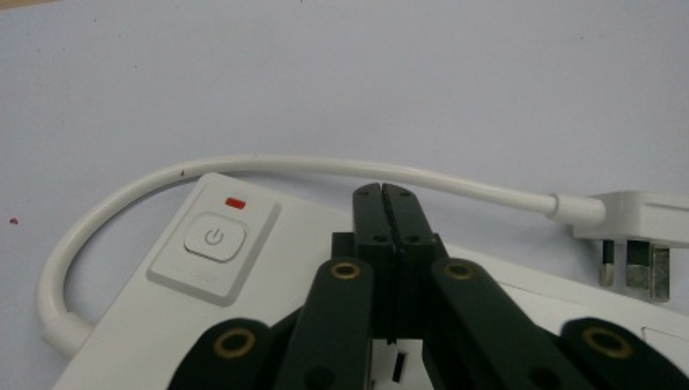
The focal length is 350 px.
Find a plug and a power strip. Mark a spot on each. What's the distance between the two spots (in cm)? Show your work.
Plug: at (644, 223), depth ≈ 11.7 cm
Power strip: at (197, 286), depth ≈ 10.3 cm
Gap across the image ≈ 14.5 cm
Depth gap = 11.7 - 10.3 = 1.4 cm
Straight-line distance = √(gap across the image² + depth gap²) = √(14.5² + 1.4²) = 14.6 cm
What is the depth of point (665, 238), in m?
0.12
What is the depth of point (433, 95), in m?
0.20
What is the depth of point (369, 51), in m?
0.21
